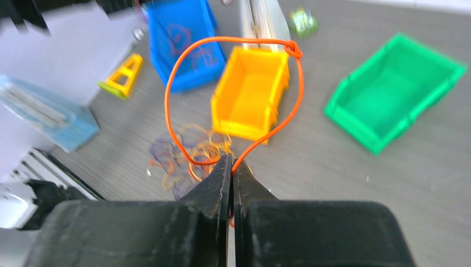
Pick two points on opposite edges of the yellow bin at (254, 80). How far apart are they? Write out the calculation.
Actual size ~ 18.8 cm
Edge pixels: (236, 136), (263, 49)
Size in the image = sqrt((263 - 236)**2 + (136 - 49)**2) = 91 px
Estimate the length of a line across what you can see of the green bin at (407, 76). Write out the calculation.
Actual size ~ 12.5 cm
Edge pixels: (368, 59), (418, 115)
Size in the image = sqrt((418 - 368)**2 + (115 - 59)**2) = 75 px
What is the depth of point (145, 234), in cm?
3.1
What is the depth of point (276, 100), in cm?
47.5
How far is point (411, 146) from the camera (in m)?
0.418
